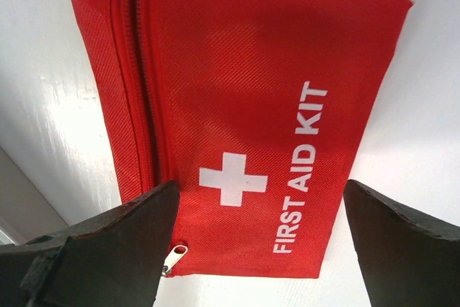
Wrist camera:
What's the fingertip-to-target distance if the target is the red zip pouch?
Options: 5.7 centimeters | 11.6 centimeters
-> 5.7 centimeters
